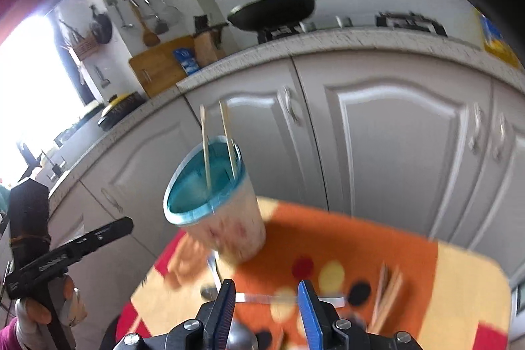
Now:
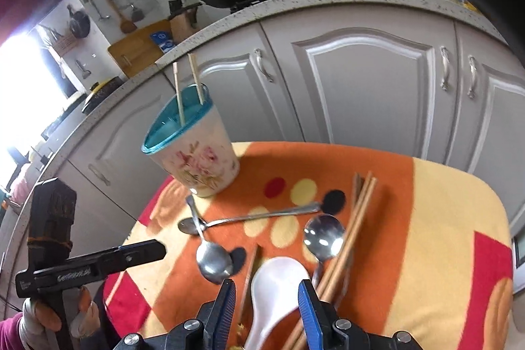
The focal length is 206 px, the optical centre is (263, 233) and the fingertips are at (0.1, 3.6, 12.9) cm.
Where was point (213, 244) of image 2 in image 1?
[239, 321]
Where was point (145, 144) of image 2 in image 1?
[168, 202]
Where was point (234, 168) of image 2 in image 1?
[260, 235]
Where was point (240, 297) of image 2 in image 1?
out of view
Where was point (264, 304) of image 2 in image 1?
out of view
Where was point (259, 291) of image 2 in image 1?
out of view
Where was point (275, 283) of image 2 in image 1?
out of view
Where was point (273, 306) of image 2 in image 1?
out of view
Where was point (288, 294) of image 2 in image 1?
out of view
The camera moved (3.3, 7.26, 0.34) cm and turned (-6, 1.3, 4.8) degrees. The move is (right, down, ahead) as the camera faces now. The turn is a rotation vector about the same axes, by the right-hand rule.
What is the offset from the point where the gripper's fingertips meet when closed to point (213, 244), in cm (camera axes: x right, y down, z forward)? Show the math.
Same point in image 1: (239, 321)
Lens distortion: too large to triangulate
Depth by eye ≈ 23.0 cm
Right of the camera = (x - centre x) * depth / focal length = (213 - 263) * 23.0 / 206 = -5.6 cm
Down from the camera = (y - centre y) * depth / focal length = (244 - 233) * 23.0 / 206 = 1.2 cm
From the fingertips = (right, down, depth) - fingertips = (-5.6, 1.2, 23.0) - (0.1, 3.6, 12.9) = (-5.7, -2.4, 10.1) cm
If I closed now, would that point be between the fingertips? no
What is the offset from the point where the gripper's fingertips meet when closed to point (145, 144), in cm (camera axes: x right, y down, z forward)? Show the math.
Same point in image 1: (168, 202)
Lens distortion: too large to triangulate
Depth by eye ≈ 24.3 cm
Right of the camera ≈ -17.0 cm
Down from the camera ≈ -13.0 cm
From the fingertips = (right, down, depth) - fingertips = (-17.0, -13.0, 24.3) - (0.1, 3.6, 12.9) = (-17.1, -16.6, 11.4) cm
If I closed now, would that point be between the fingertips? no
